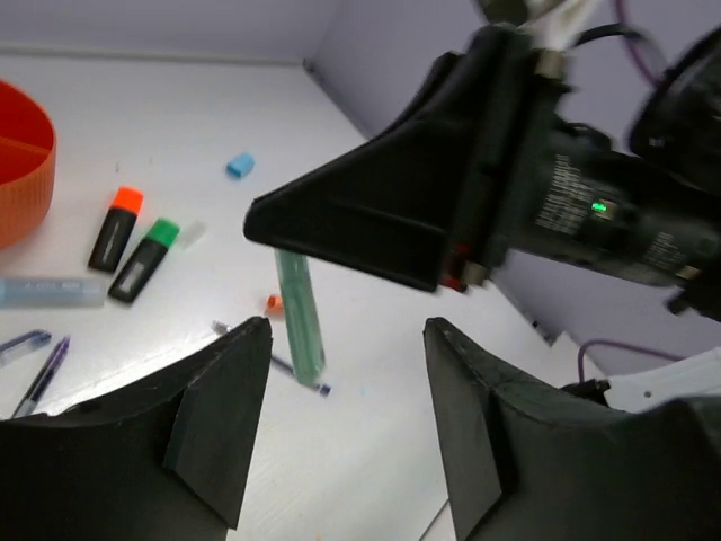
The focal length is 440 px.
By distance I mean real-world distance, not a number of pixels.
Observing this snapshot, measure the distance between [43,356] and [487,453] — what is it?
391 millimetres

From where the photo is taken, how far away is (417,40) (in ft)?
2.507

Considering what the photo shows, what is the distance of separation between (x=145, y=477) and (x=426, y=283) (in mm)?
122

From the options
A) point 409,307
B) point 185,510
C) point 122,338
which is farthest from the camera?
point 409,307

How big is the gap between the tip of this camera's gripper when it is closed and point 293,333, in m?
0.047

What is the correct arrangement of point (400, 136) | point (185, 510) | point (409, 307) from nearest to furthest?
1. point (185, 510)
2. point (400, 136)
3. point (409, 307)

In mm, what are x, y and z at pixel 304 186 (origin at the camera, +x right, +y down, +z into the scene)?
(-22, -34, 168)

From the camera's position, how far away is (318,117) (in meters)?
0.785

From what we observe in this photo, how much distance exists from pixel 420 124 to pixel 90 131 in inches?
19.64

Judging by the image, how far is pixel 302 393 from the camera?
0.448 meters

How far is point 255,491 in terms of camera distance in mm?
370

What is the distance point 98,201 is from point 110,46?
30.8 centimetres

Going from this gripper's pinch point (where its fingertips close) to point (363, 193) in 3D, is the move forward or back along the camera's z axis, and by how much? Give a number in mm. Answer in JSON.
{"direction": "forward", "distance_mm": 19}

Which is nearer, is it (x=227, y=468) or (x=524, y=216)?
(x=227, y=468)

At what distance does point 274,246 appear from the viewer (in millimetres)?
174

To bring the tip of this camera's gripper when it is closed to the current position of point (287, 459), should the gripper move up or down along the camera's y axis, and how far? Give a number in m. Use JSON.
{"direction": "down", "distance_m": 0.150}

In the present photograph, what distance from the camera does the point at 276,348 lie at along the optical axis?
46.4 centimetres

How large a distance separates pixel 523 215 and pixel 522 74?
0.172 feet

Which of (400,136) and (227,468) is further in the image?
(400,136)

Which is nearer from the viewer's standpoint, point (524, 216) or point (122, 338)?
point (524, 216)

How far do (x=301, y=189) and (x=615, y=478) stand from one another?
0.475 ft

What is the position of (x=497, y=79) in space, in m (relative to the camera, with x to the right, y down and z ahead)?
(0.047, -0.069, 0.153)

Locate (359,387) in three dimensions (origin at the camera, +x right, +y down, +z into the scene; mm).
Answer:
(-4, 122, 489)

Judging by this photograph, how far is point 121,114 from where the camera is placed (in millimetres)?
547

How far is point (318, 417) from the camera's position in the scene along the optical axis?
17.36 inches

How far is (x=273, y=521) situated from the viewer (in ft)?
1.194

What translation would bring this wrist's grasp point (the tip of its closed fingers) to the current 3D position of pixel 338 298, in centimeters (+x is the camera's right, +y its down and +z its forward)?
(-2.6, 1.0, 40.2)
